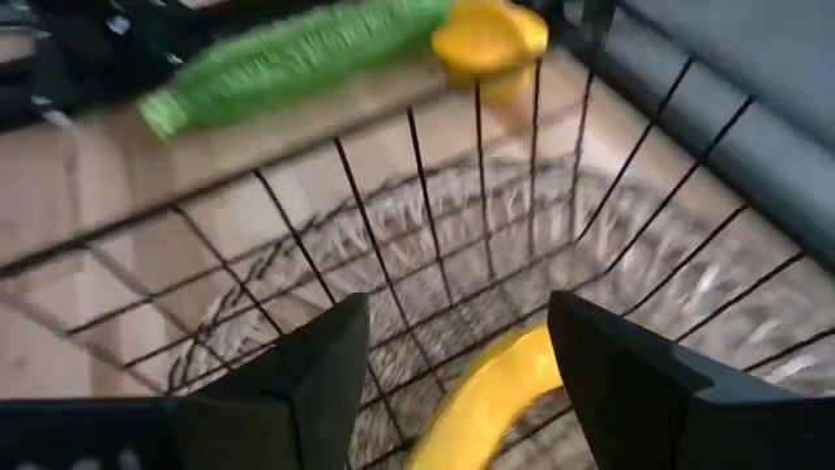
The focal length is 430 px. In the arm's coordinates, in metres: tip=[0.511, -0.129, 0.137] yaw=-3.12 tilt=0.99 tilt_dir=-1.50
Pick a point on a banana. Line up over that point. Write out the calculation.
Banana: at (489, 391)
Going straight down, the gripper lands at: (465, 392)
Gap right in the image ≈ 0.011 m
Gap up in the image ≈ 0.001 m
Image right, in the arm's axes = (cos(yaw), sin(yaw)) = (cos(-3.12), sin(-3.12)) = (-1.000, -0.022)
Image up, in the arm's axes = (-sin(yaw), cos(yaw)) = (0.022, -1.000)
Move = gap right × image right + gap up × image up = 0.011 × (-1.000, -0.022) + 0.001 × (0.022, -1.000) = (-0.011, -0.001) m
Goal = tip + move = (0.511, -0.129) + (-0.011, -0.001) = (0.500, -0.130) m
Distance to move = √((-0.011)² + (-0.001)²) = 0.011 m
Lined up already (within 0.02 m)? 0.011 < 0.02, so yes
